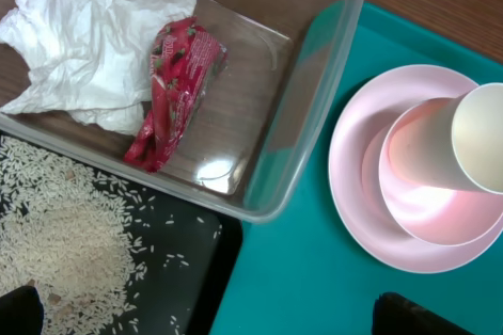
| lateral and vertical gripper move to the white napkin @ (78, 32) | Left 99 millimeters / up 60 millimeters. |
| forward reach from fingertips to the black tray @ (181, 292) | 157 millimeters. |
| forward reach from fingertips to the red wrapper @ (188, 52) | 207 millimeters. |
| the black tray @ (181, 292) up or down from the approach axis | Down. |
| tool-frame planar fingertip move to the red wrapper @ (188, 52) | Left 15 millimeters / up 46 millimeters. |
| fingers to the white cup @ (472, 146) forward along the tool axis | 178 millimeters. |
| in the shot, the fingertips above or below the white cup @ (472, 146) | Below. |
